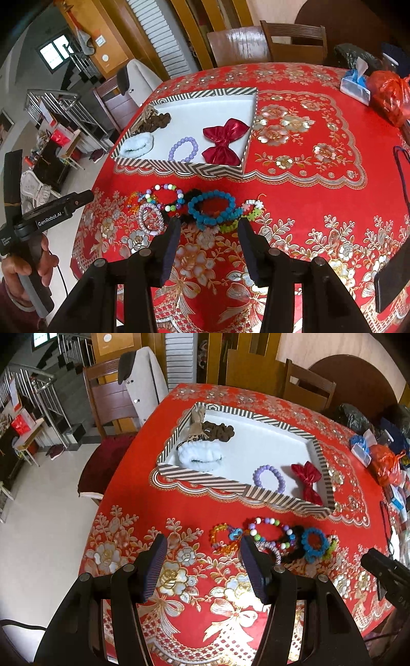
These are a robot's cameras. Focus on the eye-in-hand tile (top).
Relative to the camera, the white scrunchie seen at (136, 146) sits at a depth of 33.5 cm.
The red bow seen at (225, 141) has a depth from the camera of 26.5 cm.
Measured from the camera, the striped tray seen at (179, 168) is 27.2 cm away.
